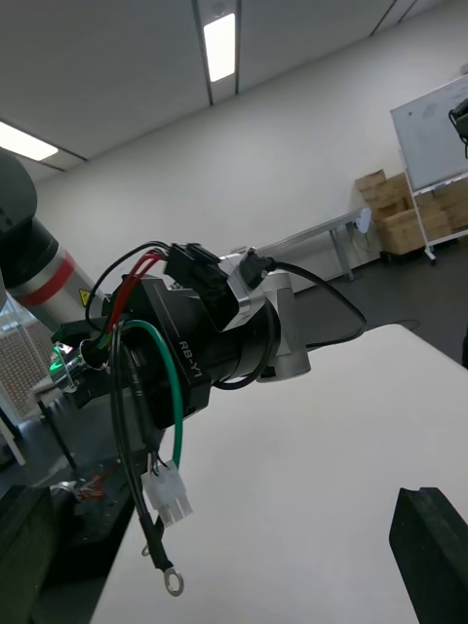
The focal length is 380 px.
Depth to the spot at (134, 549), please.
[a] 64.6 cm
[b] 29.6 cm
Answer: a
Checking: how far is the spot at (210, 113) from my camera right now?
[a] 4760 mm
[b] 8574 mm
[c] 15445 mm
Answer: a
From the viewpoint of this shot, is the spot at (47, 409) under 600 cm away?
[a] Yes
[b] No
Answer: a
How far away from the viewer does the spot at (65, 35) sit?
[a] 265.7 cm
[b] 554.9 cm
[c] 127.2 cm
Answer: a
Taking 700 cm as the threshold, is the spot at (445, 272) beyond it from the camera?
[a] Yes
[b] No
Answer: b
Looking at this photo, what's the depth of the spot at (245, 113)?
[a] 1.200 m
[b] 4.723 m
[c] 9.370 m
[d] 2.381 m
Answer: b
